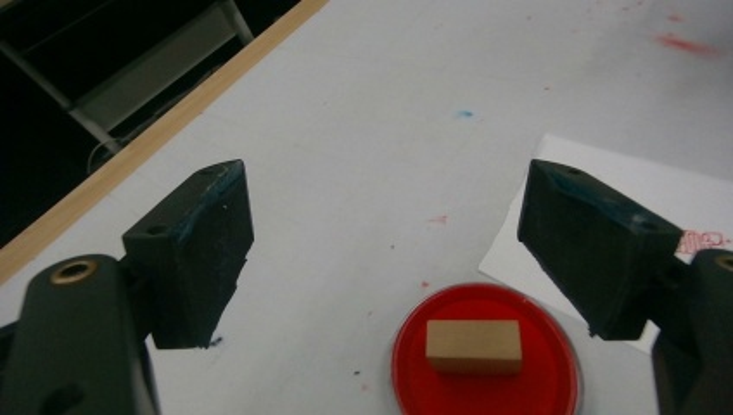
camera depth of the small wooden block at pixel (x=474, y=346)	14.3 centimeters
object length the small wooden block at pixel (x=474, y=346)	3.5 centimeters
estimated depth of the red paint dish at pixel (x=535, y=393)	14.9 centimeters
